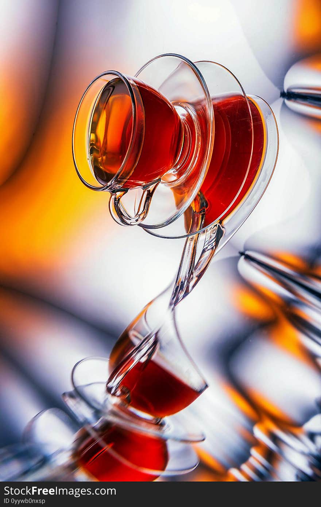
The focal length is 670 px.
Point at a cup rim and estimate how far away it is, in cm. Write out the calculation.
Location: (133, 134)
Endpoints: (106, 189), (123, 74)
Size in the image = √((123 - 106)² + (189 - 74)²) = 116 px
Actual size ≈ 7.0 cm
Depth = focal length × actual size / size in the image = 670 × 7.0 / 116 = 40.4 cm
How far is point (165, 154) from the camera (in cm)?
42.7
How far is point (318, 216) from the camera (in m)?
0.524
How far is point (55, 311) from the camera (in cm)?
58.9
